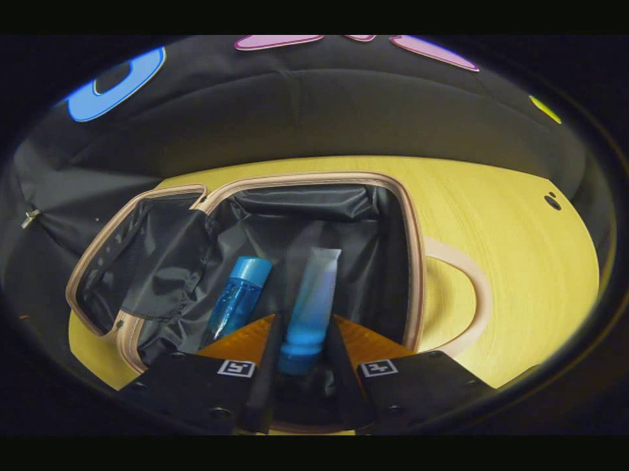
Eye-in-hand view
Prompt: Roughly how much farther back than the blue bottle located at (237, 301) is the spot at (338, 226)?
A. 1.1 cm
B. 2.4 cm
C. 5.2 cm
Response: C

